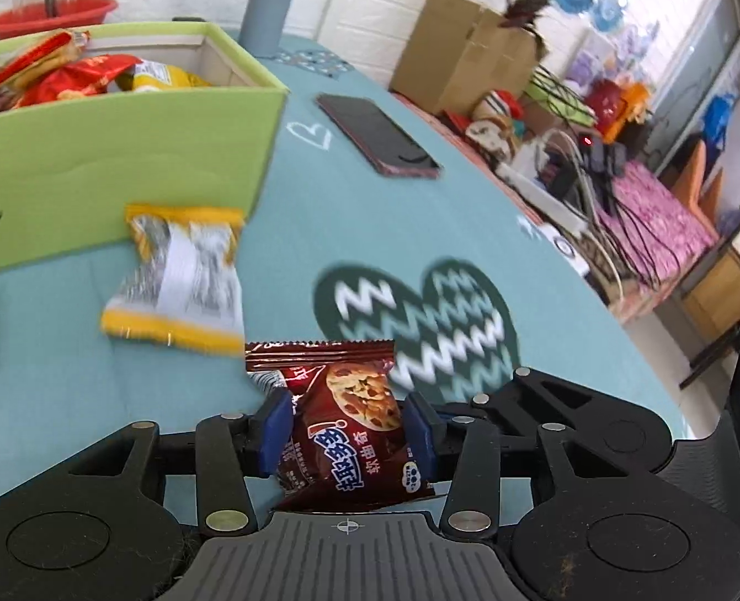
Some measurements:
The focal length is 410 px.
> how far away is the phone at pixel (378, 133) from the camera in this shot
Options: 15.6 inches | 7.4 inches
15.6 inches
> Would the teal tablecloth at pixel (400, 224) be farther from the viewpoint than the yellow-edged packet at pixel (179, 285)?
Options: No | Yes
Yes
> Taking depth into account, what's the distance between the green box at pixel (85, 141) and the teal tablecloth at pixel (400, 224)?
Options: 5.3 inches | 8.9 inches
8.9 inches
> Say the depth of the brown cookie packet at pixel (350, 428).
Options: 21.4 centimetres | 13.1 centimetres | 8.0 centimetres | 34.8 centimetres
13.1 centimetres
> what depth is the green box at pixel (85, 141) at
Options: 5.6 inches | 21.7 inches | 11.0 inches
5.6 inches
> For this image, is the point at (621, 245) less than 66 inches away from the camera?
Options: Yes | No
Yes
